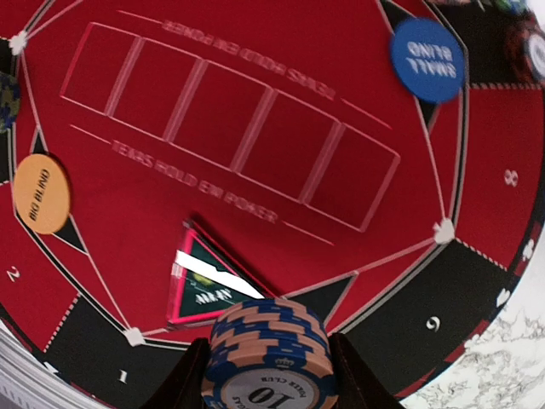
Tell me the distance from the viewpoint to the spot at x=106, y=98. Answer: About 5.2 inches.
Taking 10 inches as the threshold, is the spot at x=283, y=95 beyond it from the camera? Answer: No.
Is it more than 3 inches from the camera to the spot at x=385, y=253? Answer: Yes.
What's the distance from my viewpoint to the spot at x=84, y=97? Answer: About 5.2 inches.
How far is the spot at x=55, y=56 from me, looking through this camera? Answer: About 5.0 inches.
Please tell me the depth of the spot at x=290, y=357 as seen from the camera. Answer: About 2.6 inches.
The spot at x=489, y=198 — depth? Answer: About 5.8 inches.
